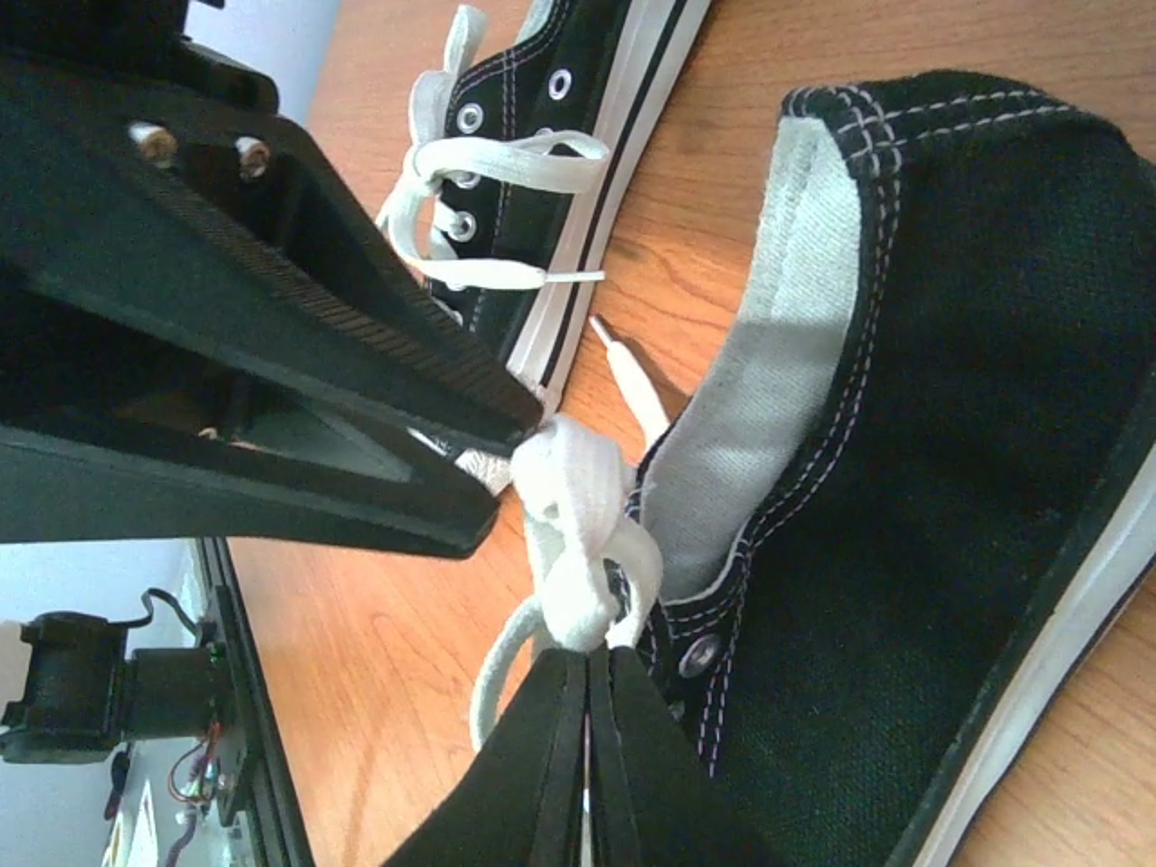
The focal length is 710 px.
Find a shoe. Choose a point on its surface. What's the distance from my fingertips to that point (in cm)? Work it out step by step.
Where the fingertips would meet: at (586, 684), depth ~ 9.5 cm
Shoe: at (531, 136), depth ~ 22.1 cm
Ahead = object depth - fingertip depth = 22.1 - 9.5 = 12.6 cm
Right of the fingertips ~ -1.6 cm
Down from the fingertips ~ -12.7 cm
Straight-line distance = sqrt(ahead**2 + right**2 + down**2) = sqrt(12.6**2 + (-1.6)**2 + (-12.7)**2) = 18.0 cm
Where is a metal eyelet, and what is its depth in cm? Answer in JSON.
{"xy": [472, 112], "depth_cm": 23.1}
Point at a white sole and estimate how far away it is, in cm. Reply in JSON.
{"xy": [1117, 560], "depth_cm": 10.0}
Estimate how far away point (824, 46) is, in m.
0.181
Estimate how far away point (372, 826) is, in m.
0.305
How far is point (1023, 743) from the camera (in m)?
0.113
